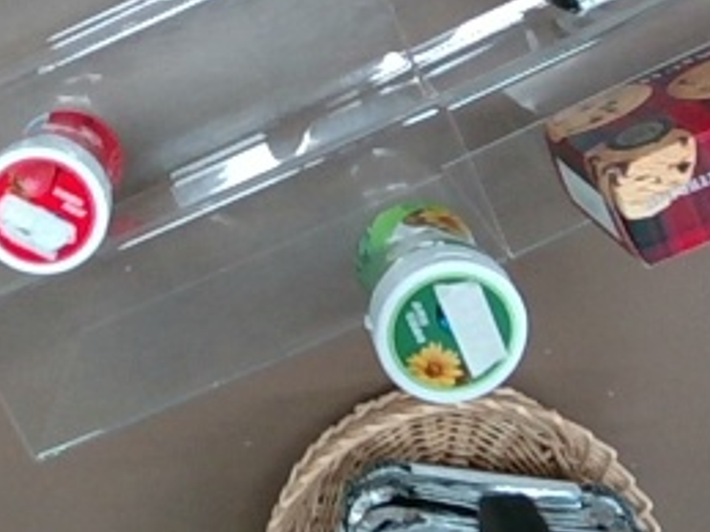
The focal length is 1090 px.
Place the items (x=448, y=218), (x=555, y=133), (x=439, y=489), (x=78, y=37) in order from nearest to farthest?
(x=448, y=218)
(x=555, y=133)
(x=78, y=37)
(x=439, y=489)

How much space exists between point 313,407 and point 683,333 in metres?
0.21

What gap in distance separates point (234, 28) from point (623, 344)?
11.06 inches

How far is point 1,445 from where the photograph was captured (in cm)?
62.5

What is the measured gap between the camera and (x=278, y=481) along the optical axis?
64.6cm

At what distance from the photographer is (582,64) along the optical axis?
56.5 centimetres

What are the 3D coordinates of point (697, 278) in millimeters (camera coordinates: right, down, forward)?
(186, 5, 625)

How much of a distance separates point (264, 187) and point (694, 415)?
29.8 centimetres

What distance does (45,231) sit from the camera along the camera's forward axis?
1.327 feet

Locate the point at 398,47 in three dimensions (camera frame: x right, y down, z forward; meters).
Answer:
(0.023, -0.115, 0.570)

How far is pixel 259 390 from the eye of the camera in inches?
24.65

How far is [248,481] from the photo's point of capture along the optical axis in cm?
64.5

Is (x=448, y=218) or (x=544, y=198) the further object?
(x=544, y=198)

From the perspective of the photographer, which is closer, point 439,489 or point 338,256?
point 338,256

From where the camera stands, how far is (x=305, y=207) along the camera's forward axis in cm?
49.9

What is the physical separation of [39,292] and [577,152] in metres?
0.25

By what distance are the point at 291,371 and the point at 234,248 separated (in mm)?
113

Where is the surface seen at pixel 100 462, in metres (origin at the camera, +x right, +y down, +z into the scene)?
(-0.147, 0.112, 0.632)

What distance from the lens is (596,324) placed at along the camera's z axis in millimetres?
633

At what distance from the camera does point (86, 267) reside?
503 mm

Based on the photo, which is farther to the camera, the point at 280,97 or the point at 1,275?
the point at 280,97

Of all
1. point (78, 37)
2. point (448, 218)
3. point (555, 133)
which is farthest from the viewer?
point (78, 37)

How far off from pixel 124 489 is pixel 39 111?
23.0 cm
